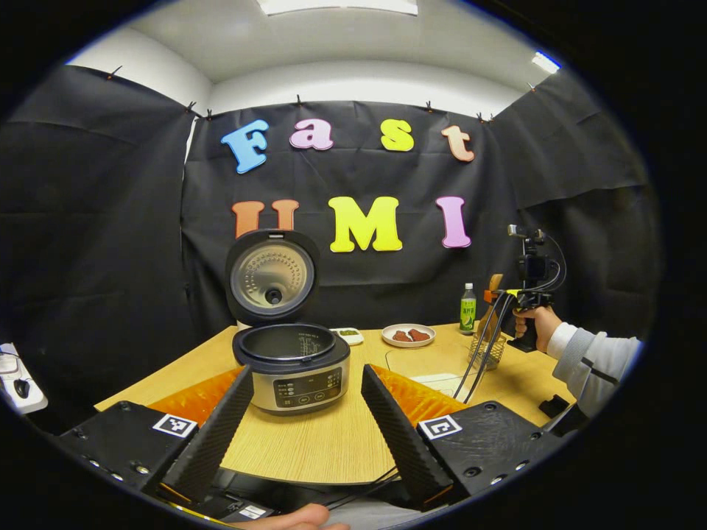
Tell me which of the spot at (x=312, y=313) and the spot at (x=408, y=350) sits nearer to the lens. Answer in JSON.
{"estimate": "spot at (x=408, y=350)"}
I'd like the distance from the camera to the spot at (x=399, y=269). I need it in mm. Answer in JSON.
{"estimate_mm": 1140}
How far apart, point to point, are the shallow tray at (x=437, y=380) and the rice cooker at (x=292, y=365)? I need it in mm. Answer in JSON.
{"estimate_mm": 374}
Measure how far the spot at (x=399, y=269) and the wooden table at (x=319, y=442) are from each other. I need it in mm. Answer in JSON.
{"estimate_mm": 948}
Determine whether the shallow tray at (x=437, y=380) is positioned farther from the camera than the wooden table at (x=319, y=442). Answer in JSON.
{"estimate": true}
Which is at less depth: the spot at (x=303, y=292) or the rice cooker at (x=292, y=365)? Answer in JSON.
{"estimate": "rice cooker at (x=292, y=365)"}
How far from the camera would you say the spot at (x=398, y=107) is? I need it in mm. Answer in JSON.
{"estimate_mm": 1087}
Depth of the spot at (x=387, y=297) from the viewer? I need it in mm. Answer in JSON.
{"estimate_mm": 1152}
